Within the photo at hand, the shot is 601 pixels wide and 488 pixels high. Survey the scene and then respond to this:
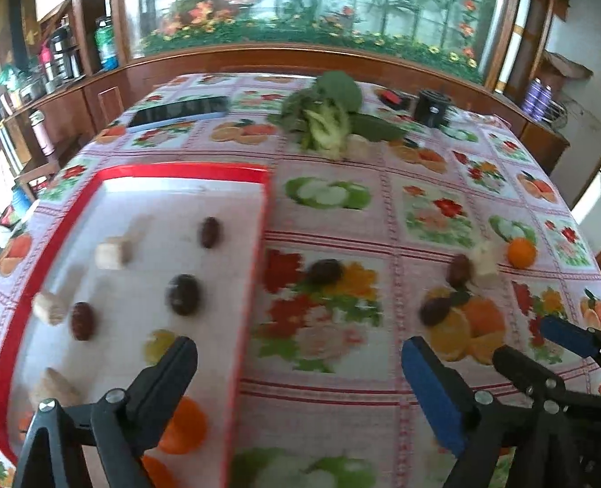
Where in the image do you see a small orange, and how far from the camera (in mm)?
[521,251], 211 mm

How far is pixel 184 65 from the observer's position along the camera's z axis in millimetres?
947

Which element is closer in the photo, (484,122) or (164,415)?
(164,415)

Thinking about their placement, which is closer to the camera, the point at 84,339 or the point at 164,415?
the point at 164,415

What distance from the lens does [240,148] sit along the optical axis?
31.2 cm

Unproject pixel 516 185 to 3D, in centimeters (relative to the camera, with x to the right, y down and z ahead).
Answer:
(34.1, -10.0, 32.5)

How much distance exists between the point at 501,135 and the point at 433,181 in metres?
0.331

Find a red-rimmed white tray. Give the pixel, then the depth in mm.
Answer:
(178,172), 244 mm

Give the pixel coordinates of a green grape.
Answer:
(159,344)

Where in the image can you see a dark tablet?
[181, 110]

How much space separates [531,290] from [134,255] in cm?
38.4

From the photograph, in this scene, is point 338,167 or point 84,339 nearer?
point 84,339

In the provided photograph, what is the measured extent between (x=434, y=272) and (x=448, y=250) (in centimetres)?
3.6

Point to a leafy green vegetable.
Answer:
(329, 117)

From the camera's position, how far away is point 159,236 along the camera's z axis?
214mm

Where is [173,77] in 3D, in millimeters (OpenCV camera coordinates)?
(-582, -781, 994)

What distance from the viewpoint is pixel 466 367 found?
0.526 feet

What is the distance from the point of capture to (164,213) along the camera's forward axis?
231 millimetres

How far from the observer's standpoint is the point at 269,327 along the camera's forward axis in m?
0.174

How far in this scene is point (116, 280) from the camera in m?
0.182

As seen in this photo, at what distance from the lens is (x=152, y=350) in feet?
0.446

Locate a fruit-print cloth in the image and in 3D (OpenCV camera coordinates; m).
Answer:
(347, 401), at (0.029, 0.096, 0.145)

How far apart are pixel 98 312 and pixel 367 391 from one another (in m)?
0.203
